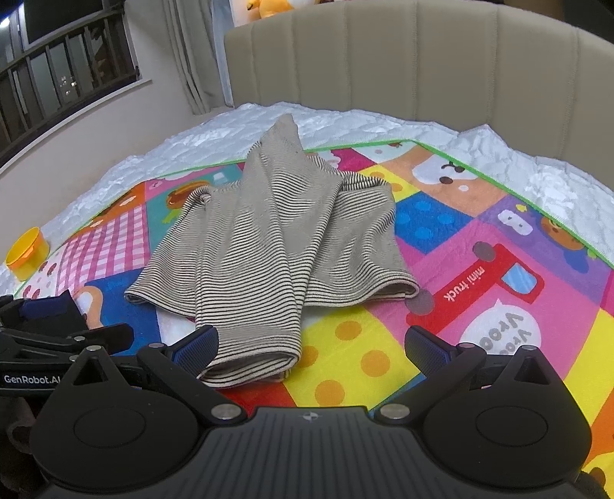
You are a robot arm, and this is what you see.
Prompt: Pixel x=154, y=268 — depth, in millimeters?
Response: 303 millimeters

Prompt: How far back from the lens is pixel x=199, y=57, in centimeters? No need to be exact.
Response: 130 centimeters

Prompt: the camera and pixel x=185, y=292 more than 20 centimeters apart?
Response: Yes

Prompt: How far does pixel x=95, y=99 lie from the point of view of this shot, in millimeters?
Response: 1073 millimeters

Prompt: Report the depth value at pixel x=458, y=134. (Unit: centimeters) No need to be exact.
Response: 52 centimeters

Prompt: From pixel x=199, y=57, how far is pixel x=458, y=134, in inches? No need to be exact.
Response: 62 inches

